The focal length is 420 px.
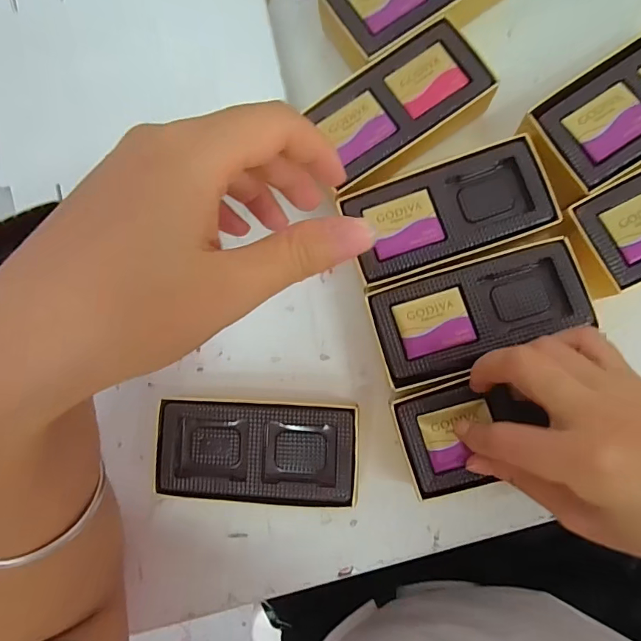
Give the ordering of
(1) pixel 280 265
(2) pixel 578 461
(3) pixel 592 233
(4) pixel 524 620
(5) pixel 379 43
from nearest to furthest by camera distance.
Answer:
(1) pixel 280 265, (2) pixel 578 461, (3) pixel 592 233, (5) pixel 379 43, (4) pixel 524 620

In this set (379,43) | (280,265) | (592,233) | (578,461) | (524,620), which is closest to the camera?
(280,265)

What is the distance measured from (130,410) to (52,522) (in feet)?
0.40

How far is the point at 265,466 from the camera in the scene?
0.24 meters

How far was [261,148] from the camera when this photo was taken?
0.432 ft

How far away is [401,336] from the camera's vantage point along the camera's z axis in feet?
0.77

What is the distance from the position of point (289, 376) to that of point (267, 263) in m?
0.15

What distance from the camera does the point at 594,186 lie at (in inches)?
9.12

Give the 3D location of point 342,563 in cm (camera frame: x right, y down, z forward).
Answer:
(1.3, 14.8, 25.6)

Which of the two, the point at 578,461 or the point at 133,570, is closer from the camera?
the point at 578,461

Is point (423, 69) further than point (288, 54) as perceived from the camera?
No

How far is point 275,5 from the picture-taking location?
0.29 meters

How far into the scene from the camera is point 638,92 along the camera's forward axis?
232mm

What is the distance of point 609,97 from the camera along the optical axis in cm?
23.4

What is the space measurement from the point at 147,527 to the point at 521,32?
40.3cm

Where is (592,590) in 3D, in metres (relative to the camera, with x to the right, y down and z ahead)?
(0.220, 0.219, 0.340)

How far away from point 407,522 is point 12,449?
212 mm

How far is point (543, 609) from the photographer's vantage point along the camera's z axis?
11.54 inches

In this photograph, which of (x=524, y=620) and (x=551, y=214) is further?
(x=524, y=620)

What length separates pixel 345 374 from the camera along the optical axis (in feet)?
0.87

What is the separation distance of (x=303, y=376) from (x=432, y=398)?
0.08 metres

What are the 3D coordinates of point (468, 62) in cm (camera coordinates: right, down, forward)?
(8.6, -15.0, 24.5)

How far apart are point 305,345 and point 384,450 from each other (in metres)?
0.08
